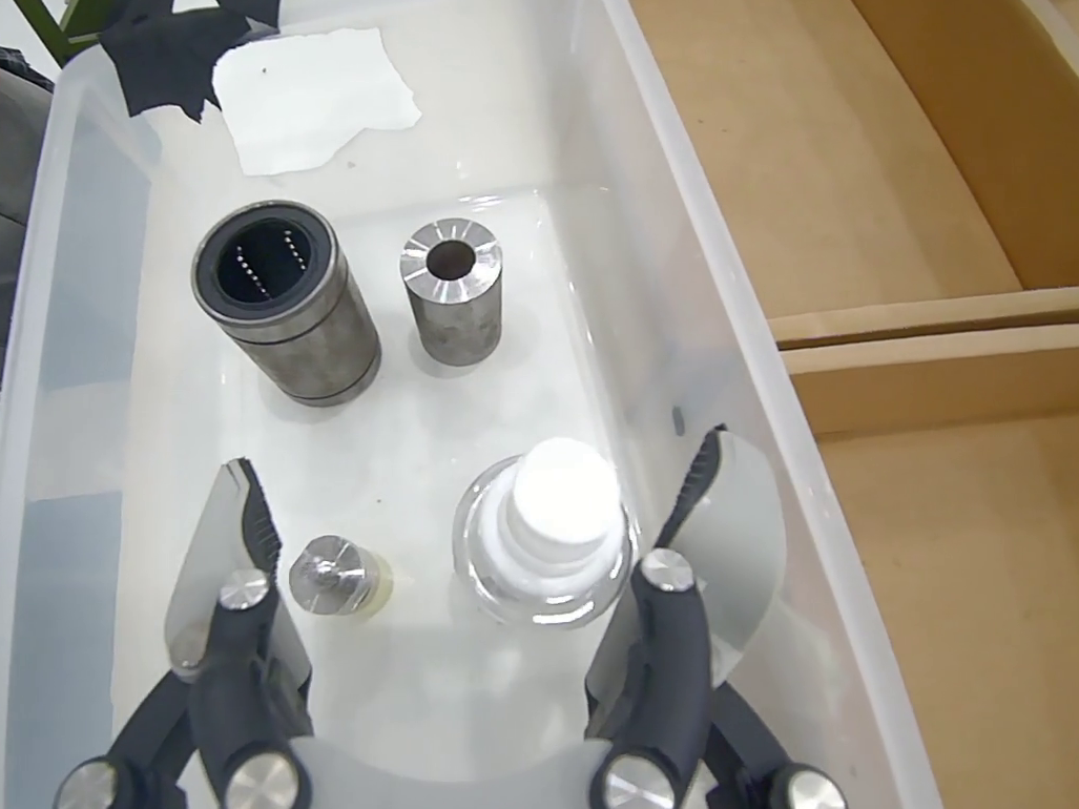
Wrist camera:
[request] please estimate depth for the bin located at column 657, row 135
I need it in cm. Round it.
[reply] 14 centimeters
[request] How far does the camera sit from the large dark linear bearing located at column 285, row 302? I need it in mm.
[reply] 164 millimeters
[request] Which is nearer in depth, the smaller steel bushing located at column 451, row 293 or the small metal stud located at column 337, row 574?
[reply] the small metal stud
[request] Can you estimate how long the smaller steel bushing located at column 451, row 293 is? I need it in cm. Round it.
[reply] 6 centimeters
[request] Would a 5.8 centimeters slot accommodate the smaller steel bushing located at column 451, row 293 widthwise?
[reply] yep
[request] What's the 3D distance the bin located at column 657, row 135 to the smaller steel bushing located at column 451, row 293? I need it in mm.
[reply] 83 millimeters
